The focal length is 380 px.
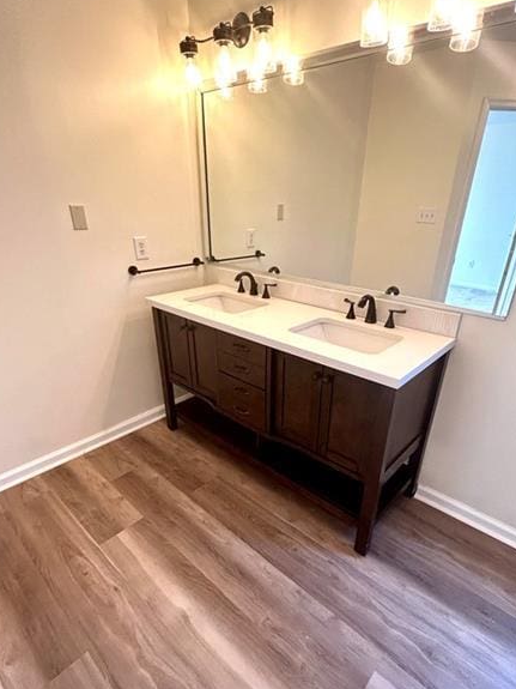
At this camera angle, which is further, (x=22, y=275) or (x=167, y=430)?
(x=167, y=430)

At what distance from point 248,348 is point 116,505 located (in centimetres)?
98

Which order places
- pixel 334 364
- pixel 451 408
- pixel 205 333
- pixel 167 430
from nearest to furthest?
1. pixel 334 364
2. pixel 451 408
3. pixel 205 333
4. pixel 167 430

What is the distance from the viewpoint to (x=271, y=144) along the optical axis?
2.10 metres

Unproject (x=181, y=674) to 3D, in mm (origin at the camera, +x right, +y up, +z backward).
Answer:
(-237, -1023, -1071)

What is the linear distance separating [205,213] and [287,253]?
2.09 ft

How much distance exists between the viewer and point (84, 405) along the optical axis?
2121mm

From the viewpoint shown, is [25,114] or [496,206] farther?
[25,114]

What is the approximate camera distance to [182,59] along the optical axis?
213 cm

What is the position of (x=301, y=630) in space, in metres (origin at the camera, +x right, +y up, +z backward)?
(0.15, -0.98, -1.18)

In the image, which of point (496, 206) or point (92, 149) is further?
point (92, 149)

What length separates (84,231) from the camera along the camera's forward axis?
1.93 meters

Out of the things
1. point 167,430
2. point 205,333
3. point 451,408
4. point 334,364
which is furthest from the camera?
point 167,430

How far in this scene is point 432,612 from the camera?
4.04ft

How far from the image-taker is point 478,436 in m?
1.52

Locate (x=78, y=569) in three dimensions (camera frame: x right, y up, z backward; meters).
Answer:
(-0.71, -0.90, -1.43)

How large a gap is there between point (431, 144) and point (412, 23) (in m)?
0.38

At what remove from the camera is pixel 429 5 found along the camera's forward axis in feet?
4.50

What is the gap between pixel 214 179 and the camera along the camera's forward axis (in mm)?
2325

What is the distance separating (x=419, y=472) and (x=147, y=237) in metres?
1.87

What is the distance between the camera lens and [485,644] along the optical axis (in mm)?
1129

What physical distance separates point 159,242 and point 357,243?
1108mm

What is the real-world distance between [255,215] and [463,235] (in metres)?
1.15
